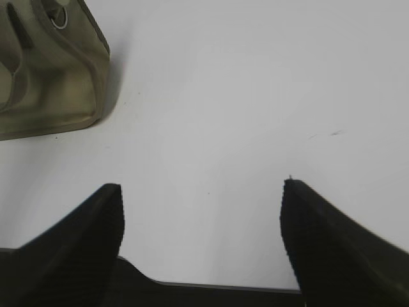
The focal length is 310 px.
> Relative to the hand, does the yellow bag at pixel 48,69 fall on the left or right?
left
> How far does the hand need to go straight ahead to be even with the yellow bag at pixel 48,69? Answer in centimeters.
30.0
